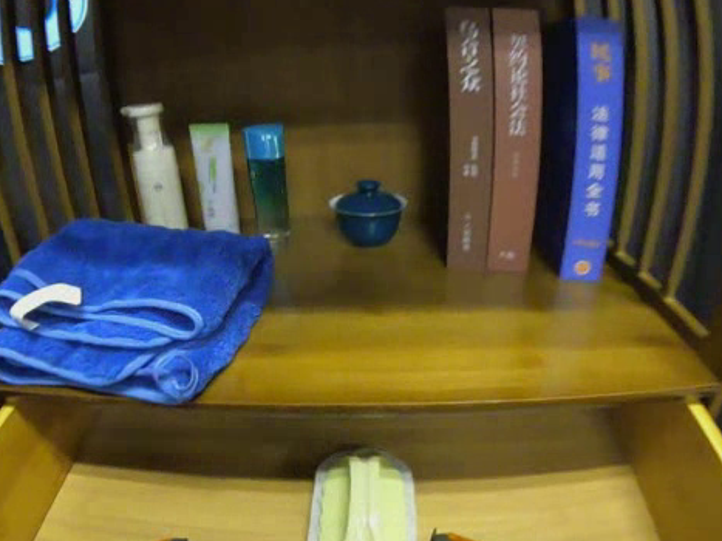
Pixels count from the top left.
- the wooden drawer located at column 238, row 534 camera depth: 303 millimetres
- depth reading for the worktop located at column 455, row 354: 326 millimetres
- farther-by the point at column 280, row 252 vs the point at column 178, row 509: 171 millimetres
